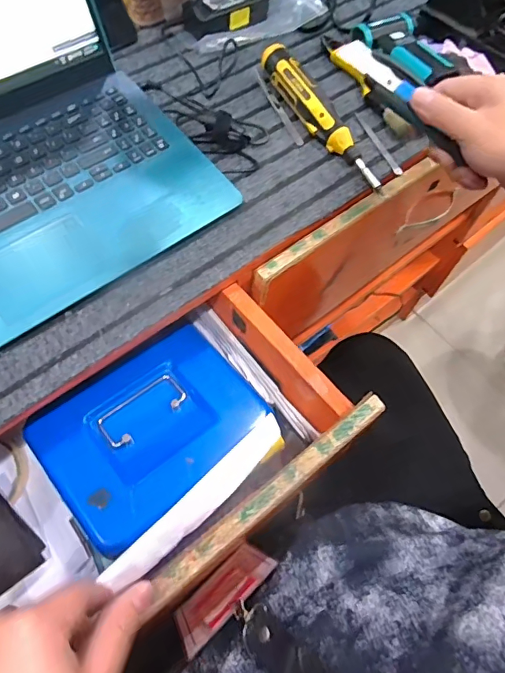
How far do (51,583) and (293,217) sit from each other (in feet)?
1.425

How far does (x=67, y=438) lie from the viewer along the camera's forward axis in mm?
425

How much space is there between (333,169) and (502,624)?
0.426 m

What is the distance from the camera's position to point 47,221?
43.5 centimetres

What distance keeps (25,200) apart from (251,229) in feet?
0.715

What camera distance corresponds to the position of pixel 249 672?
0.313 m

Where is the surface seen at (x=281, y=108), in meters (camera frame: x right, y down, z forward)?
(0.034, -0.268, 0.544)

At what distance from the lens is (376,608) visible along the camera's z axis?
303 mm

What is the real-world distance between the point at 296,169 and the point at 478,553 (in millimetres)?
393

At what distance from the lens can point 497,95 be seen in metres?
0.380

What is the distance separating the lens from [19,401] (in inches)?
14.66

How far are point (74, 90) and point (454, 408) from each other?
113.8 centimetres

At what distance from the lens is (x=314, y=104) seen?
51.4 centimetres

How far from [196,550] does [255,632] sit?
0.068 m

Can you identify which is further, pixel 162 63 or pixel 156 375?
pixel 162 63

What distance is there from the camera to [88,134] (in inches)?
19.02

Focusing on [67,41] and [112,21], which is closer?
[67,41]

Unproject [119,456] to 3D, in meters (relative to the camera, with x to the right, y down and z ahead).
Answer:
(-0.121, 0.109, 0.423)

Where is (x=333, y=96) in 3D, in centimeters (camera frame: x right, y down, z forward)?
(10.0, -29.7, 57.3)

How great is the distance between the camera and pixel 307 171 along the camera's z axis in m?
0.501

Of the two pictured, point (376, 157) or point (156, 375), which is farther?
point (376, 157)

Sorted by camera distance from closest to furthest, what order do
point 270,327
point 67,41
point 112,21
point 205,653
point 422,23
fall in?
1. point 205,653
2. point 270,327
3. point 67,41
4. point 112,21
5. point 422,23

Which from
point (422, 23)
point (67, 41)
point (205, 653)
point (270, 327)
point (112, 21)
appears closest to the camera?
point (205, 653)
